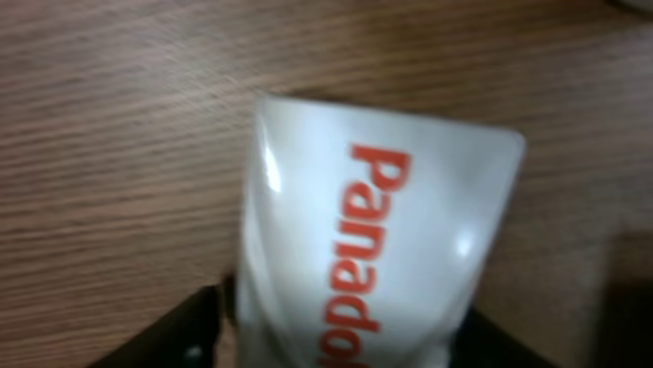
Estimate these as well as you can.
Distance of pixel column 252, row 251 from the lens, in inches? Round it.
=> approx. 3 inches
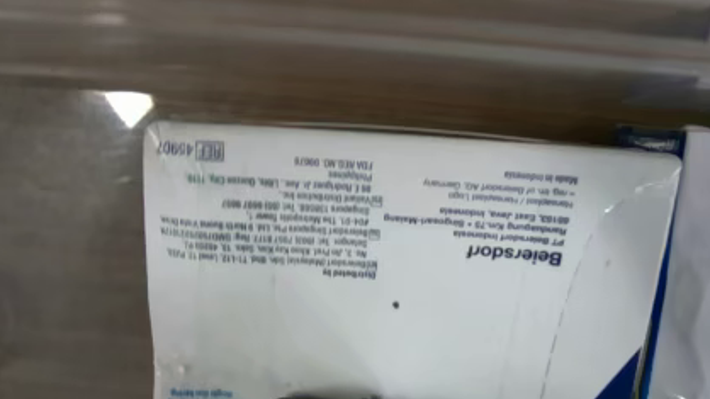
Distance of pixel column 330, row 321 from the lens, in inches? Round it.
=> approx. 3 inches
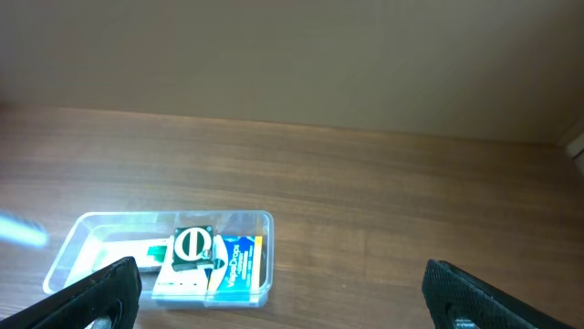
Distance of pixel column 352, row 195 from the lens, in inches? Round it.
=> approx. 24 inches
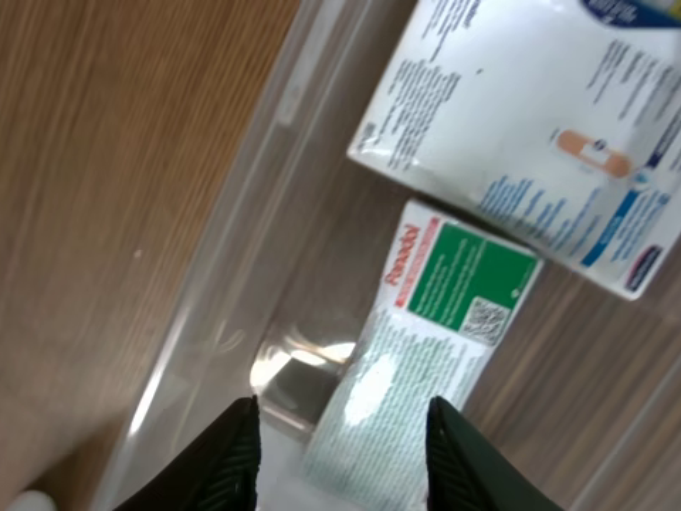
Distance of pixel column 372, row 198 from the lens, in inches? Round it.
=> approx. 8 inches
